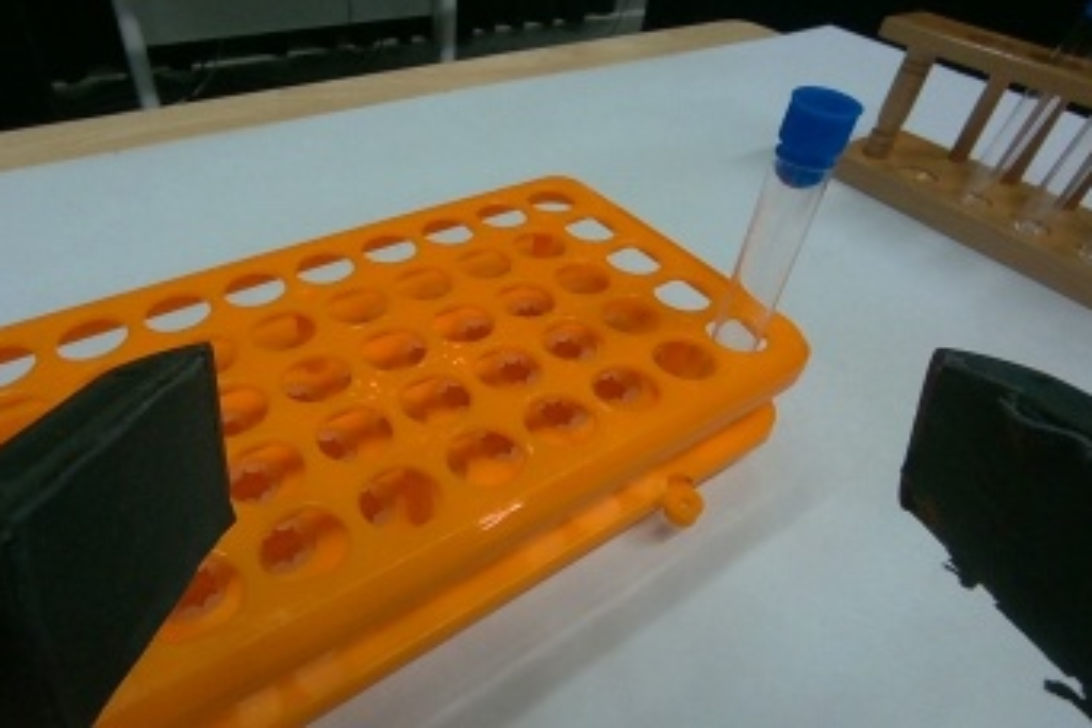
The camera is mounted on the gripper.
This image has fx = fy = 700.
Which direction in the image, down or up, should the orange rack @ x=486, y=394 be moved toward the test tube @ x=825, y=113? Answer: up
The orange rack @ x=486, y=394 is the goal; which way does the wooden rack @ x=898, y=167 move relative to the camera: farther or closer? Answer: closer
Estimate the width of the test tube @ x=825, y=113: is it below 2.4 centimeters? Answer: Yep.
To end up at the orange rack @ x=486, y=394, should the test tube @ x=825, y=113 be nudged left or right? Answer: left
